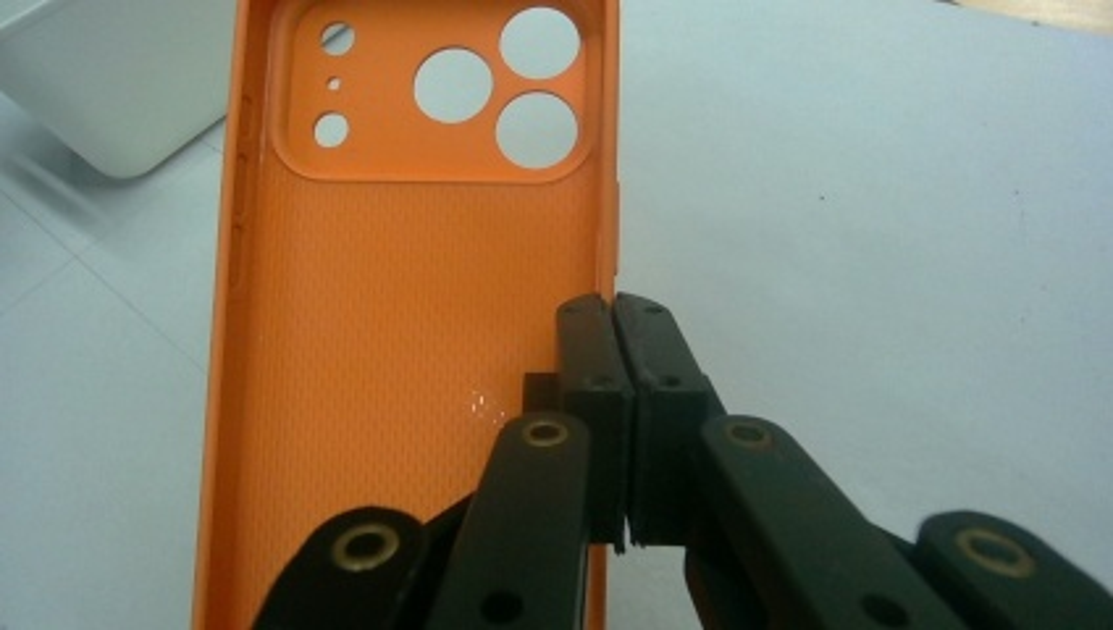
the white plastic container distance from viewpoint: 293 millimetres
